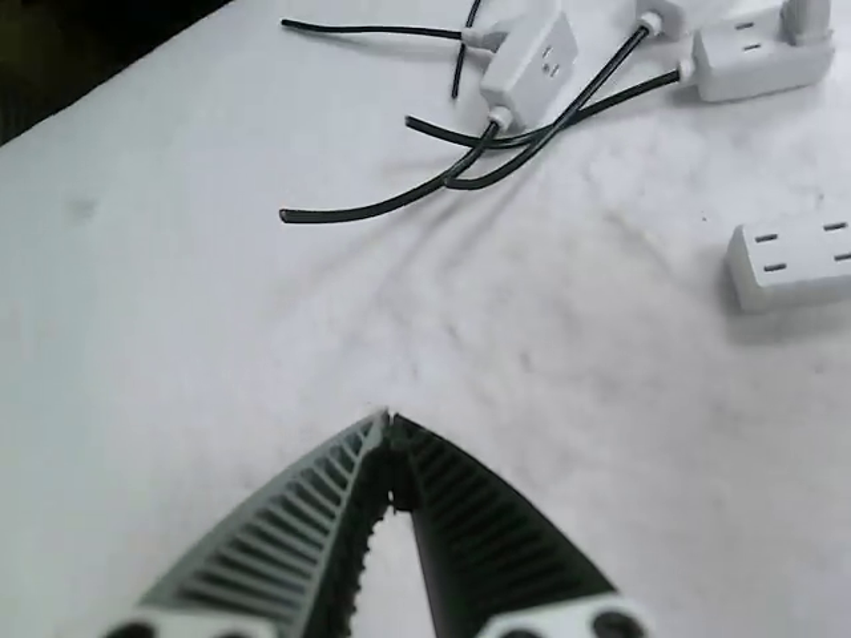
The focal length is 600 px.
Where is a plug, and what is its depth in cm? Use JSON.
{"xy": [787, 262], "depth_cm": 21.3}
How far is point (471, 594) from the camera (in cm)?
8.5
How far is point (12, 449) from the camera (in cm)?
30.9
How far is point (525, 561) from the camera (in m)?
0.090
